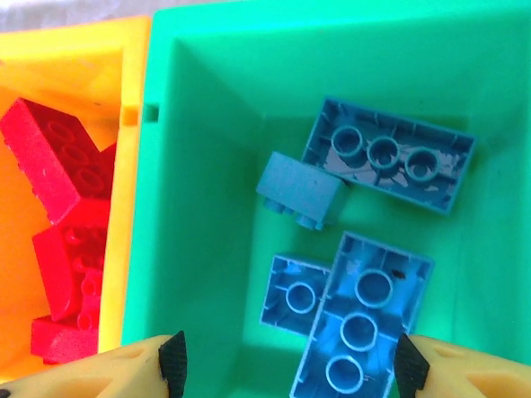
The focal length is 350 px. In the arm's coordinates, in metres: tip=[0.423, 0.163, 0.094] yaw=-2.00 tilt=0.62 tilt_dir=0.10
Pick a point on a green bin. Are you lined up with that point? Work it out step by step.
Green bin: at (207, 180)
Spot straight below the gripper: (324, 322)
Gap right in the image ≈ -0.047 m
Gap up in the image ≈ 0.054 m
Image right, in the arm's axes = (cos(yaw), sin(yaw)) = (cos(-2.00), sin(-2.00)) = (-0.416, -0.909)
Image up, in the arm's axes = (-sin(yaw), cos(yaw)) = (0.909, -0.416)
Move = gap right × image right + gap up × image up = -0.047 × (-0.416, -0.909) + 0.054 × (0.909, -0.416) = (0.069, 0.020) m
Goal = tip + move = (0.423, 0.163) + (0.069, 0.020) = (0.492, 0.183) m
Distance to move = √(0.069² + 0.020²) = 0.072 m
Lined up (within 0.02 m)? 0.072 ≥ 0.02, so no
